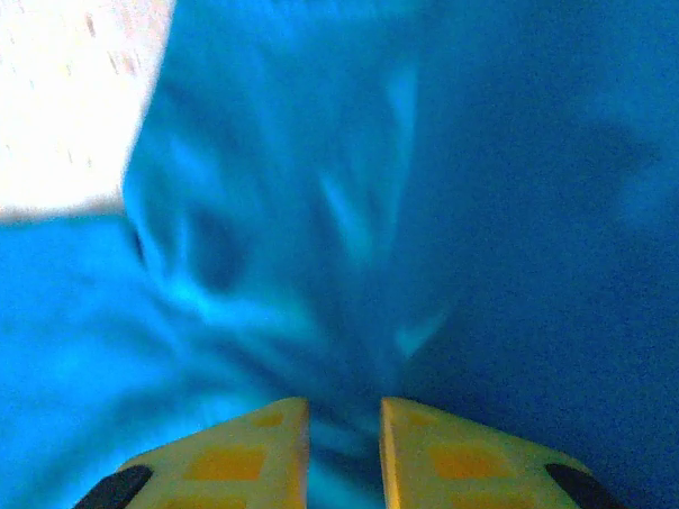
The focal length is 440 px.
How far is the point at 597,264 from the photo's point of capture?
0.263ft

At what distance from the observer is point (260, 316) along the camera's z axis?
0.107 meters

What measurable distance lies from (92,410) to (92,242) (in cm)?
5.2

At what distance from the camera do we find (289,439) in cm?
7.1

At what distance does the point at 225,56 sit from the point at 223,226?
0.136 feet

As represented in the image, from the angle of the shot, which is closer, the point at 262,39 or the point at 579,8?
the point at 579,8

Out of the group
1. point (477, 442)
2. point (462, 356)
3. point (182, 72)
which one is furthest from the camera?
point (182, 72)

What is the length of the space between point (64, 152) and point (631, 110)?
14.6 centimetres

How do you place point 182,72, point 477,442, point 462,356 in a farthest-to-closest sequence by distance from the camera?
1. point 182,72
2. point 462,356
3. point 477,442

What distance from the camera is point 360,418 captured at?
0.101 meters

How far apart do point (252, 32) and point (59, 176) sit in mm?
78

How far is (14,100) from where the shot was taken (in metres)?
0.139

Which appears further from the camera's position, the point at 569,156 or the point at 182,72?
the point at 182,72

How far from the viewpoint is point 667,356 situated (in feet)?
0.251

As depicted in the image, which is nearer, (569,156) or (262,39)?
(569,156)

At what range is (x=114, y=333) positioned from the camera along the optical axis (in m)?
0.126

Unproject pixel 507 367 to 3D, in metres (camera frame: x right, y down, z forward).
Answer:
(0.034, 0.023, 0.087)

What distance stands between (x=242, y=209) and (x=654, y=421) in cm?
9.5

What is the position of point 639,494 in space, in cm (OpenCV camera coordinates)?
(5.4, 4.3, 7.9)

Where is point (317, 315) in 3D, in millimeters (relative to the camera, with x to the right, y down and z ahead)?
(-5, 14, 102)

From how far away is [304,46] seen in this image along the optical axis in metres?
0.099

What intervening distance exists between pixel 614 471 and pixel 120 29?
15.5cm

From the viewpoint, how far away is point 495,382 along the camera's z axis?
88mm
